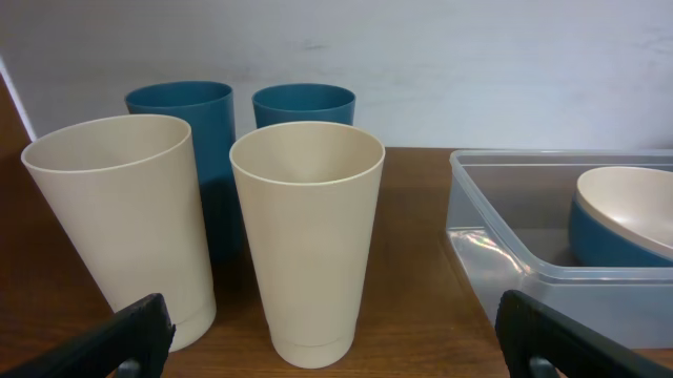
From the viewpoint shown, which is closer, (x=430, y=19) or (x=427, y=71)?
(x=430, y=19)

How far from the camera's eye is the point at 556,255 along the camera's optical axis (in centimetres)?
37.4

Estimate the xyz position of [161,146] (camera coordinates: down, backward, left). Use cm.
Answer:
(-3.3, -25.5, 13.2)

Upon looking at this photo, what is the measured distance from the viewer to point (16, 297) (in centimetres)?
31.6

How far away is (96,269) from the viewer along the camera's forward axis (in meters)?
0.219

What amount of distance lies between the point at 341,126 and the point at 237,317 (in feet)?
0.628

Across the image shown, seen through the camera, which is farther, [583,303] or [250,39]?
[250,39]

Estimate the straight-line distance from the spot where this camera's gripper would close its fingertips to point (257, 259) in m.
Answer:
0.128

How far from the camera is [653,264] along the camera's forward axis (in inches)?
10.34

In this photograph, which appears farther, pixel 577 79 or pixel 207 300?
pixel 577 79

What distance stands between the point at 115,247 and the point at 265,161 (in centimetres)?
10.5

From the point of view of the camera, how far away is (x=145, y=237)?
0.208m

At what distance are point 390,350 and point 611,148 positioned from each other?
63.5cm

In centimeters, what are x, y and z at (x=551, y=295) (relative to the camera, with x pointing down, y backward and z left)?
(7.2, -23.1, -14.6)

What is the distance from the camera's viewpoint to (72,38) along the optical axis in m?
0.545

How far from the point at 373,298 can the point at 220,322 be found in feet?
0.455

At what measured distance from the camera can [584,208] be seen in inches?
12.32

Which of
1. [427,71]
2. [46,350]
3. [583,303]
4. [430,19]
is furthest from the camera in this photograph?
[427,71]

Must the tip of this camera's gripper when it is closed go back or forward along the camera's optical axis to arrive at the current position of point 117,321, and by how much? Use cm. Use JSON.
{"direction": "back", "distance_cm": 2.1}

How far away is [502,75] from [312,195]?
1.753ft

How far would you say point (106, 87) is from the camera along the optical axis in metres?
0.585

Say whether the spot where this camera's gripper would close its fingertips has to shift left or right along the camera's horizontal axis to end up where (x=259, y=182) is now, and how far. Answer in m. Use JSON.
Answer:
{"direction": "left", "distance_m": 0.038}

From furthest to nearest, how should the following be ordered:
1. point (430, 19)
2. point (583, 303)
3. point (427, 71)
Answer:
point (427, 71) > point (430, 19) > point (583, 303)

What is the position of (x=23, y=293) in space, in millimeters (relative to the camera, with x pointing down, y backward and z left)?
(98, -321, 298)

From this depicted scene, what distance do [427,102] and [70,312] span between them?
0.559 m

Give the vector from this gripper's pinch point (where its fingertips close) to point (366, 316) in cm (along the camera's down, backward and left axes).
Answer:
(7.9, -20.7, -2.6)

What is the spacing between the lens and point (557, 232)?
41.0cm
